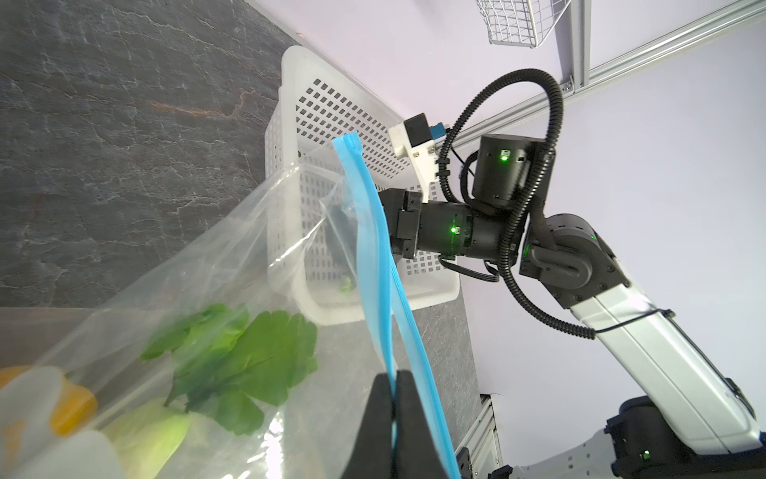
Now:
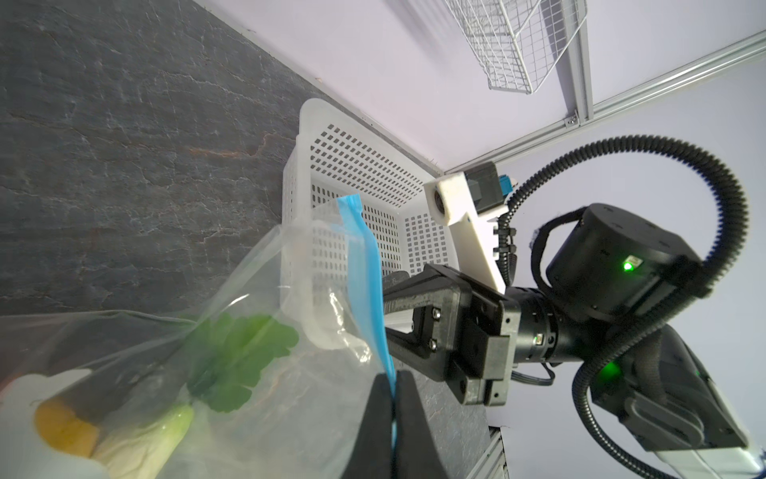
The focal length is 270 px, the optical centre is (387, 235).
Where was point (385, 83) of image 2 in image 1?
[374, 41]
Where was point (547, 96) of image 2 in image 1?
[543, 59]
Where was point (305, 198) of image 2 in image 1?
[291, 157]
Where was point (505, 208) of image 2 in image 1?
moved
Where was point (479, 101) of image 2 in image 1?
[473, 65]
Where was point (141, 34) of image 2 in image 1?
out of view
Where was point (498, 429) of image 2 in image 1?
[489, 396]
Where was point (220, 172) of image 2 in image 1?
[191, 133]
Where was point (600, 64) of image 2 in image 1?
[600, 23]
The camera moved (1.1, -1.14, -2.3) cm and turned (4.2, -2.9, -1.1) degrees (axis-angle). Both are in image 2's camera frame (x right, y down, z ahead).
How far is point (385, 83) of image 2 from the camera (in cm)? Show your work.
In image 1: (374, 41)
Lens distortion: small, but non-square pixels can throw off triangulation
Depth by eye: about 54.6 cm
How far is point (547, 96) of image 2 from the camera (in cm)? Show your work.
In image 1: (543, 59)
Lens distortion: small, but non-square pixels can throw off triangulation
Depth by eye: about 64.0 cm
